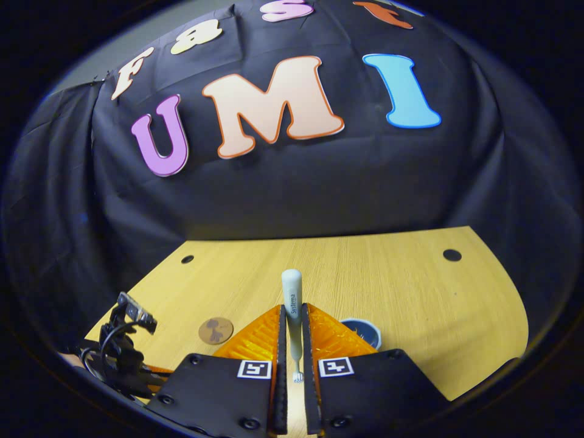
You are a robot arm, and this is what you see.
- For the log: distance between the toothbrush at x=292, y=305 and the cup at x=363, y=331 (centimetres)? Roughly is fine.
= 18
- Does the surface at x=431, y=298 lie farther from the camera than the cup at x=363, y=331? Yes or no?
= Yes
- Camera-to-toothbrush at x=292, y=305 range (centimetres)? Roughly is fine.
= 12
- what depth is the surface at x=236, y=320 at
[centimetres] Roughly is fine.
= 37
